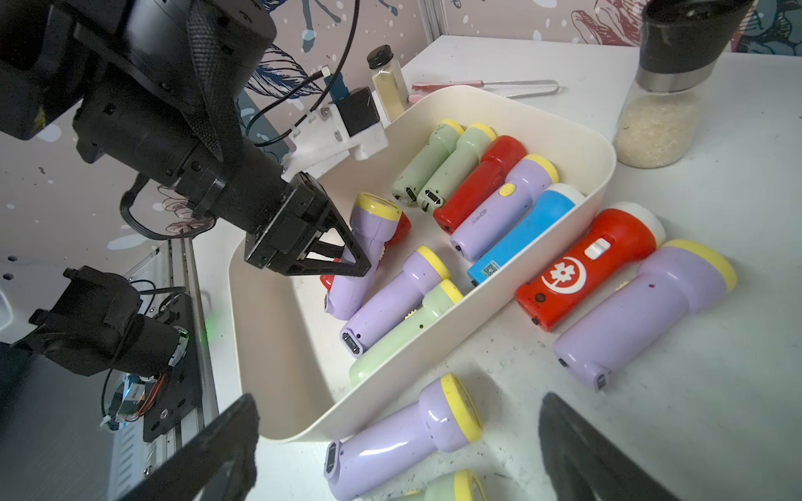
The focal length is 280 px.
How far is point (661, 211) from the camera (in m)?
0.262
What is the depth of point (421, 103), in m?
0.379
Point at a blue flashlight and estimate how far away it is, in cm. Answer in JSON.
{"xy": [561, 197], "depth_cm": 25.0}
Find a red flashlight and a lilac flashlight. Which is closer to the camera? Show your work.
Red flashlight: at (625, 235), depth ≈ 22.0 cm
Lilac flashlight: at (424, 270), depth ≈ 26.7 cm
Comparison: 22.0 < 26.7
Closer to the camera: red flashlight
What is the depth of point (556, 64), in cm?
44.0
